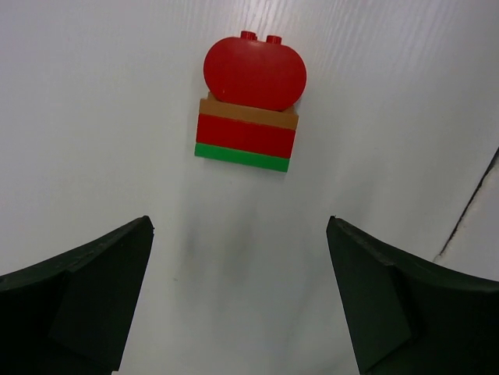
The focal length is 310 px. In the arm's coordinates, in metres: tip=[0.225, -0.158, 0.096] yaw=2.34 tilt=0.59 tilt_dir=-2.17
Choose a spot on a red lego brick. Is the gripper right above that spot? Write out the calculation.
Red lego brick: pixel (229, 133)
Going straight down, the gripper lands at: (258, 176)
Offset right in the picture ≈ -0.016 m
Offset up in the picture ≈ 0.037 m
Picture right, in the arm's axes = (cos(yaw), sin(yaw)) = (cos(2.34), sin(2.34)) = (-0.696, 0.718)
Picture up, in the arm's axes = (-sin(yaw), cos(yaw)) = (-0.718, -0.696)
Move = offset right × picture right + offset up × picture up = -0.016 × (-0.696, 0.718) + 0.037 × (-0.718, -0.696) = (-0.015, -0.037) m
Goal = tip + move = (0.225, -0.158) + (-0.015, -0.037) = (0.210, -0.195) m
Length of the move = √((-0.015)² + (-0.037)²) = 0.040 m
Lined up (within 0.02 m)? 0.040 ≥ 0.02, so no
